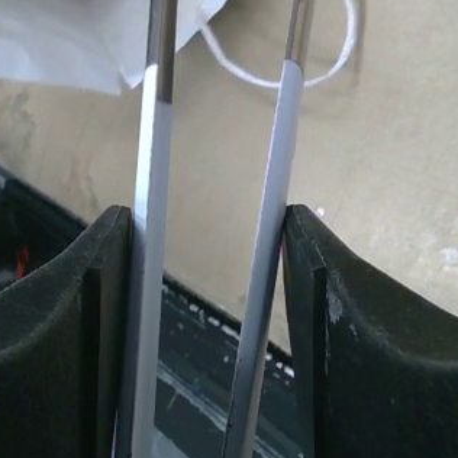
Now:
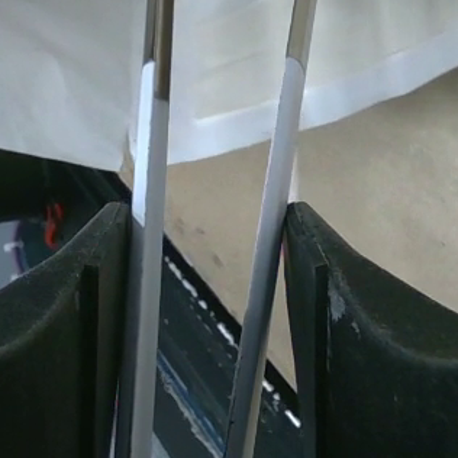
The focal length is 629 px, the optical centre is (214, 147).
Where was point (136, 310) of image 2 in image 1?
on the gripper
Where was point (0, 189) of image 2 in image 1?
out of view
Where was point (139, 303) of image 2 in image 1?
on the gripper
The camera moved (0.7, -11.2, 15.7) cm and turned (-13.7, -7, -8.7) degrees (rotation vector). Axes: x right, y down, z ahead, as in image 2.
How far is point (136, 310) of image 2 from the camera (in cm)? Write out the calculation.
In image 1: it moves with the camera, so can't triangulate
Depth ≈ 12.7 cm
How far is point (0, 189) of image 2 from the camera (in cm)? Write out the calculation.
In image 1: out of view, so can't triangulate
Depth ≈ 43.4 cm
